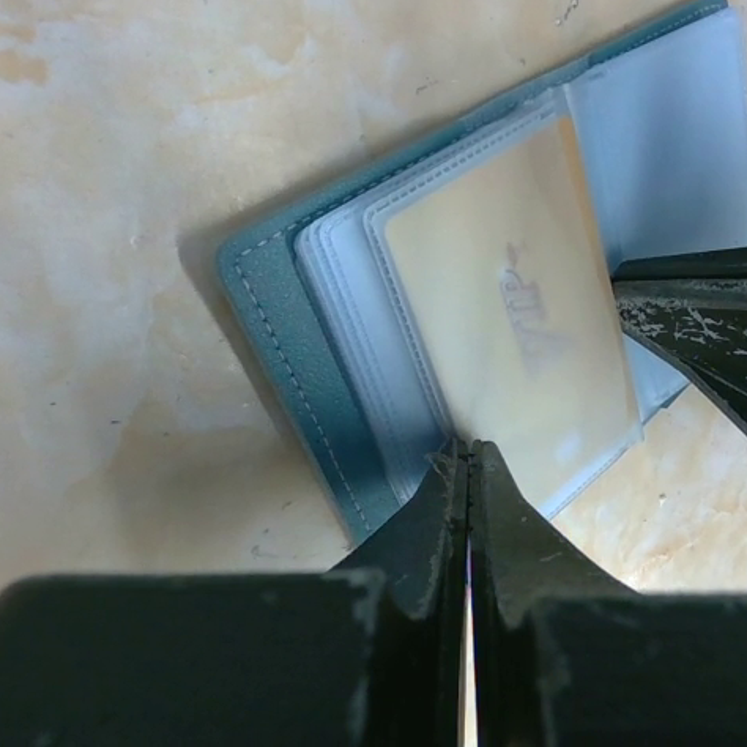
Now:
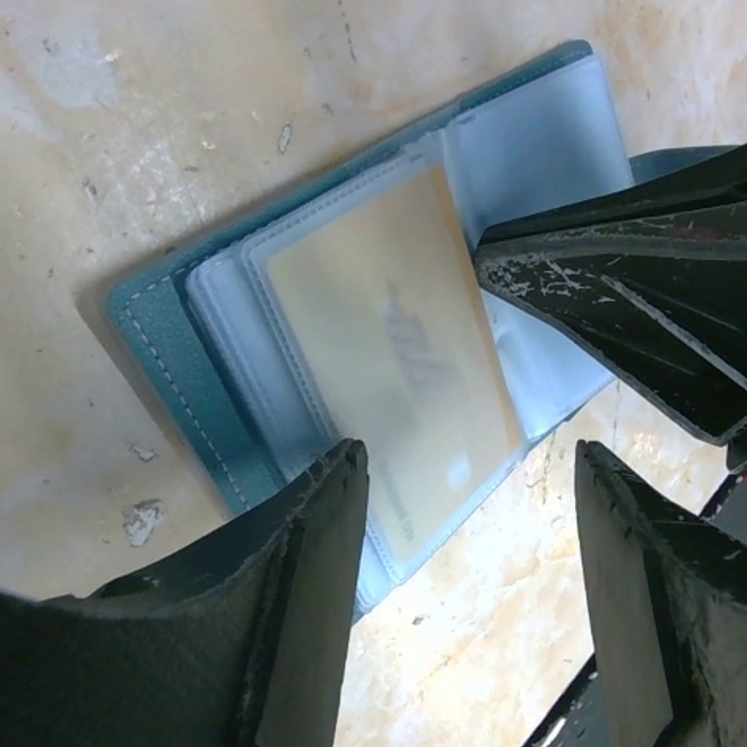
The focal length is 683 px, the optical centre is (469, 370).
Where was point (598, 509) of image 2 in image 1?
on the gripper
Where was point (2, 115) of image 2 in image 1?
out of view
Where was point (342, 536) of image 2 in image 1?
on the gripper
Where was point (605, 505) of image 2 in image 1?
on the gripper
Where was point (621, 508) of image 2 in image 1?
on the gripper
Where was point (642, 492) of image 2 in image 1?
on the gripper
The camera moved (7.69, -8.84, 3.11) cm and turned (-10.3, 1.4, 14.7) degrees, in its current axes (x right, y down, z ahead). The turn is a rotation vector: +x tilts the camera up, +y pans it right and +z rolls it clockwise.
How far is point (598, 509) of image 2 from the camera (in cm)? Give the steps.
In image 1: it moves with the camera, so can't triangulate
Estimated depth ≈ 12.0 cm
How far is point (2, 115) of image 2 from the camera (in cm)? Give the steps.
In image 1: out of view, so can't triangulate
Estimated depth ≈ 11.0 cm
